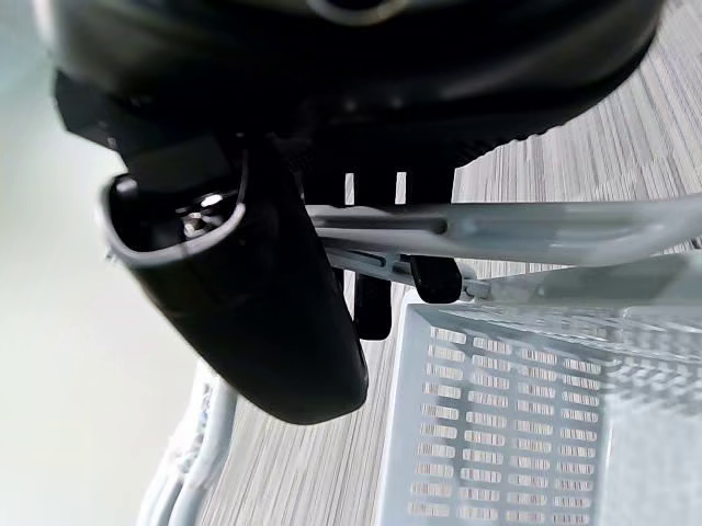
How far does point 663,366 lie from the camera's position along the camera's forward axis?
259mm

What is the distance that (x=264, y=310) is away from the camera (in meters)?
0.065

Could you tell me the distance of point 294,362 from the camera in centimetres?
7.7

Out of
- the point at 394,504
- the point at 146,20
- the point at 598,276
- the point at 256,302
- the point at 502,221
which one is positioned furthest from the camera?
the point at 394,504

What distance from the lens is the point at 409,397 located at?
0.223m

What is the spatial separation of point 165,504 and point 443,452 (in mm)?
186

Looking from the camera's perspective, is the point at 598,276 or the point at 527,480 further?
the point at 527,480

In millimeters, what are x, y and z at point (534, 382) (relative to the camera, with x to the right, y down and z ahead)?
(141, 84, 252)

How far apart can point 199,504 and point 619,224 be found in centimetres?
14.2

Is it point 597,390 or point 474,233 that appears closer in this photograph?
point 474,233

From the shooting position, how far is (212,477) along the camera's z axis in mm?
100

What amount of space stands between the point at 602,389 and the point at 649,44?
30.3cm

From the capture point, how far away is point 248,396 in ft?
0.273

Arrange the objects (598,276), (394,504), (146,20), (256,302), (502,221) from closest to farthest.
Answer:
(146,20) → (256,302) → (502,221) → (598,276) → (394,504)

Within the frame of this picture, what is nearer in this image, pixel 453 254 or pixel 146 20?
pixel 146 20

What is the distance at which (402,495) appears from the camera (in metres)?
0.219

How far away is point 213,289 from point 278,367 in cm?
2.7

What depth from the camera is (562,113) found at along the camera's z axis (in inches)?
2.37

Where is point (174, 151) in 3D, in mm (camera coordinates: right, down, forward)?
(-28, -20, 54)

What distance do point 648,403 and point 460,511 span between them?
0.174 meters

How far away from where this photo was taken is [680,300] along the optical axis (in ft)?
0.351

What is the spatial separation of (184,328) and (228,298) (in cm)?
1.2

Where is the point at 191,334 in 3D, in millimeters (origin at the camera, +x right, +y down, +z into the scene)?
(-32, 13, 66)
